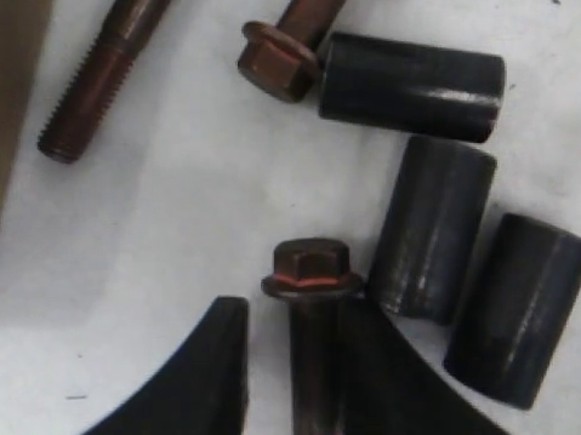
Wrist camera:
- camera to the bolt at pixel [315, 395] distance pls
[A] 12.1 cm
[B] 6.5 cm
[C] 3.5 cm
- A
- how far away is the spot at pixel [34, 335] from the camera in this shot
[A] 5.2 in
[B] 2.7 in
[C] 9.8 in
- A
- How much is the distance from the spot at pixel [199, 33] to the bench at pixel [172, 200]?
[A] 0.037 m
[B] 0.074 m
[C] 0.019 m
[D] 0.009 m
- A
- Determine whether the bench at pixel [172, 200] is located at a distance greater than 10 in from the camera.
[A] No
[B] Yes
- A
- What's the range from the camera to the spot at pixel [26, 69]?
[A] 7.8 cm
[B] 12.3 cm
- B
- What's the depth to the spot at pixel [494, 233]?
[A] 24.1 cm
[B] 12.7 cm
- B
